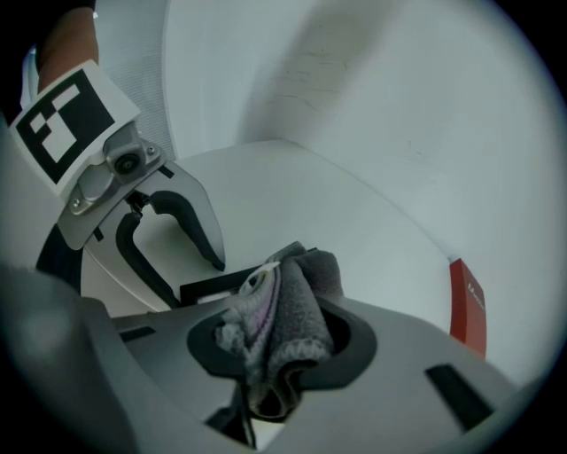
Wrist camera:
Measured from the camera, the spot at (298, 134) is 40.7 cm away.
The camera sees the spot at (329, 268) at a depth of 12.2 cm.
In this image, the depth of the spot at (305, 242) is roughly 17.6 cm.
